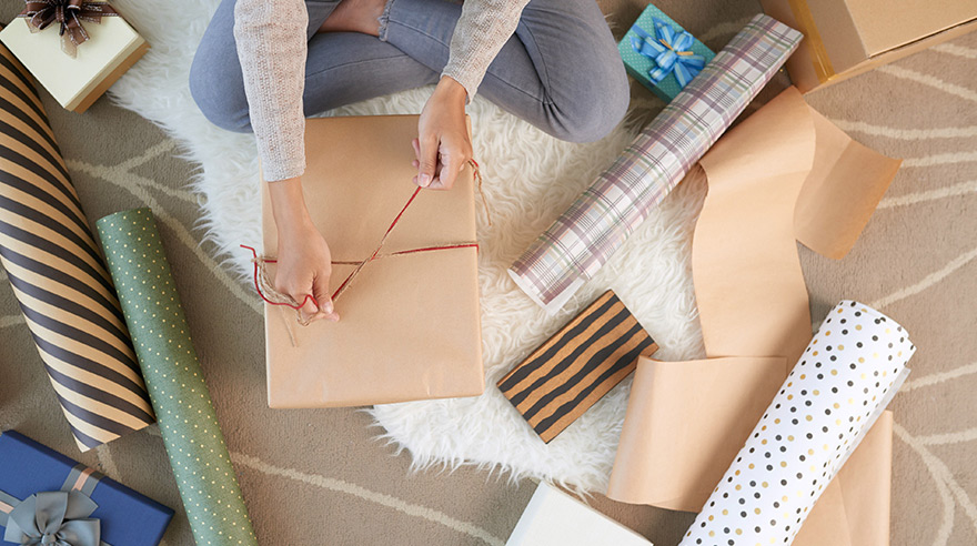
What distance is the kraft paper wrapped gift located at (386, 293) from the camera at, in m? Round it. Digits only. 1.04
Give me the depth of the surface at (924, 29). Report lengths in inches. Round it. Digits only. 45
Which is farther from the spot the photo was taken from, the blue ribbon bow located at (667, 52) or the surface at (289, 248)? blue ribbon bow located at (667, 52)
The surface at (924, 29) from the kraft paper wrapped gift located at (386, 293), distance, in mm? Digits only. 873
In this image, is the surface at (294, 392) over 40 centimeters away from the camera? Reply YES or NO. YES
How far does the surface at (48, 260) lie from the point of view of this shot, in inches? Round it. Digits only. 46
